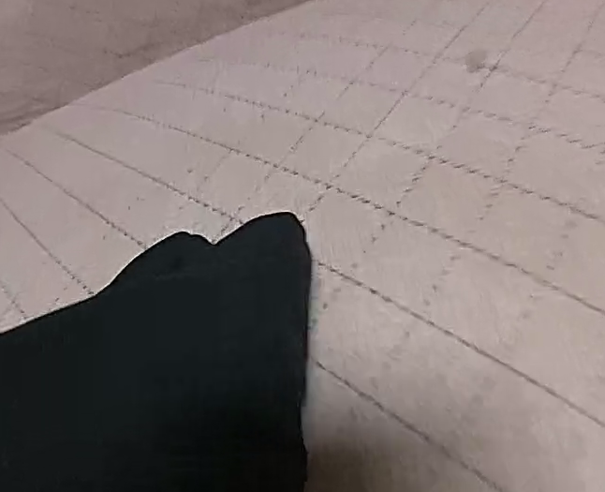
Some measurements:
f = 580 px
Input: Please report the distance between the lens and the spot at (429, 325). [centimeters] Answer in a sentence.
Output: Measured from the camera, the spot at (429, 325) is 19.7 centimeters away.
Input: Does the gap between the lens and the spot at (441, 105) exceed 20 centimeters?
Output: yes
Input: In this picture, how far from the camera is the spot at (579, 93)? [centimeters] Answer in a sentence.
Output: Relative to the camera, the spot at (579, 93) sits at a depth of 24.3 centimeters.
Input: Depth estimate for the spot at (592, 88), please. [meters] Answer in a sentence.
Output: The estimated depth of the spot at (592, 88) from the camera is 0.242 meters.
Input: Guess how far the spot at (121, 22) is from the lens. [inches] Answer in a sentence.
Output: Relative to the camera, the spot at (121, 22) sits at a depth of 17.5 inches.
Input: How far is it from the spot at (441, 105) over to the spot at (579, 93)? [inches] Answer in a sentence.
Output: The spot at (441, 105) and the spot at (579, 93) are 2.6 inches apart.
